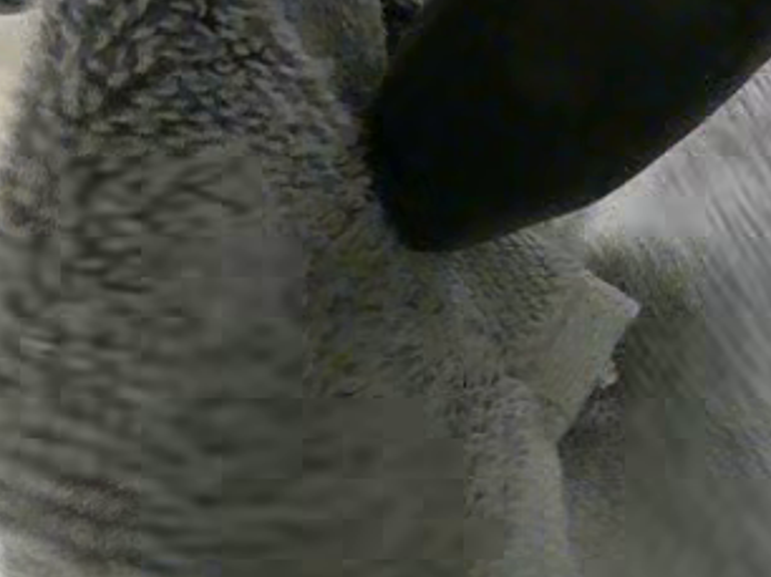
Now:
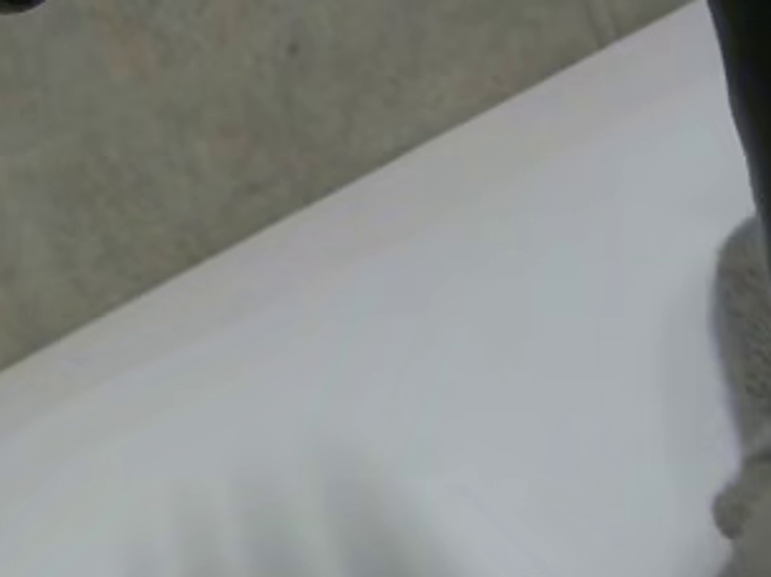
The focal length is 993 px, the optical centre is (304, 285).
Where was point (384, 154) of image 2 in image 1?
out of view
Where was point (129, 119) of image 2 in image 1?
out of view
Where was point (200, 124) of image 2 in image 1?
out of view
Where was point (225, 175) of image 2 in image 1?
out of view
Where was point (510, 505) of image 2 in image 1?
out of view
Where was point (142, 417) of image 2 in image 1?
out of view
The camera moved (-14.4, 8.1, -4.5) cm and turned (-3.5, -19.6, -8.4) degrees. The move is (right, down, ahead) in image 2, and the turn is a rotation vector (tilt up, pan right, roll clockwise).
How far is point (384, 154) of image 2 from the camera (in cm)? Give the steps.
Match in image 1: out of view, so can't triangulate
Estimated depth ≈ 69.6 cm
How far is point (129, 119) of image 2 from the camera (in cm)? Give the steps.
Match in image 1: out of view, so can't triangulate
Estimated depth ≈ 65.9 cm
